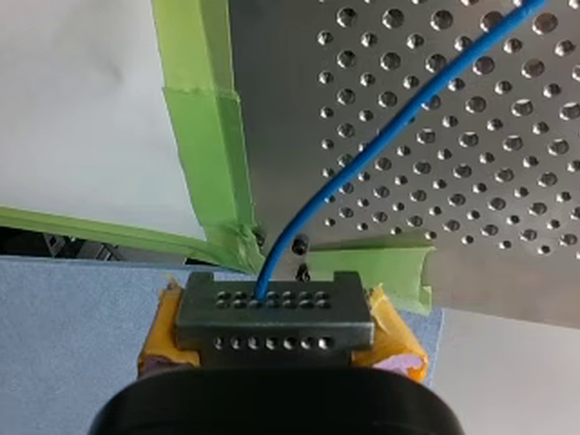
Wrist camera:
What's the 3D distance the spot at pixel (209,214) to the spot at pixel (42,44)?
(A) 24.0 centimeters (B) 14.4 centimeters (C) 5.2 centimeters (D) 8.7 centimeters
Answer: (B) 14.4 centimeters
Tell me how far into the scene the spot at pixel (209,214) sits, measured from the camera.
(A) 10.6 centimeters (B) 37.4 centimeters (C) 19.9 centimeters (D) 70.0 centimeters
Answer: (B) 37.4 centimeters
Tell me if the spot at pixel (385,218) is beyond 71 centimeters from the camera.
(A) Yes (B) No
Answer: (B) No
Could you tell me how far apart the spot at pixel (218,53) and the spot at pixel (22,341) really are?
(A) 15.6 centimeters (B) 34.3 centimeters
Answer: (B) 34.3 centimeters
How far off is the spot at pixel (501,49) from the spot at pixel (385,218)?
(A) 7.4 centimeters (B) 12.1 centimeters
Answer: (B) 12.1 centimeters
